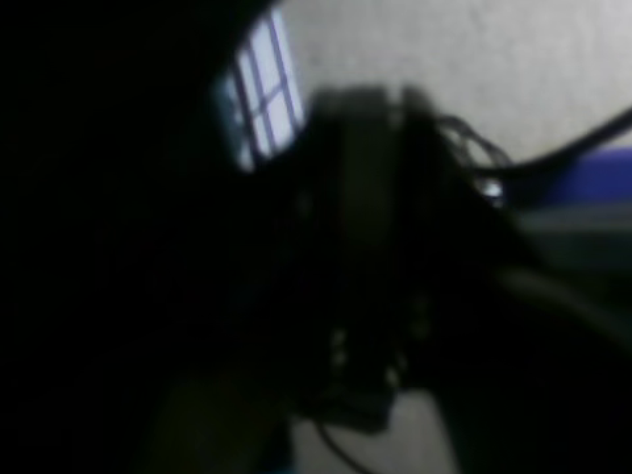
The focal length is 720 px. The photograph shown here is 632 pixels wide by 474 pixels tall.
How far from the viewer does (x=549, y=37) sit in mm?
949

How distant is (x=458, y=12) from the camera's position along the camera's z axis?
93.4 centimetres

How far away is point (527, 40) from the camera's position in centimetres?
94.6

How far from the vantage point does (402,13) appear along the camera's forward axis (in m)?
0.929

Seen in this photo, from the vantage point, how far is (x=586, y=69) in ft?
3.151

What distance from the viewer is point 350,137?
101 mm
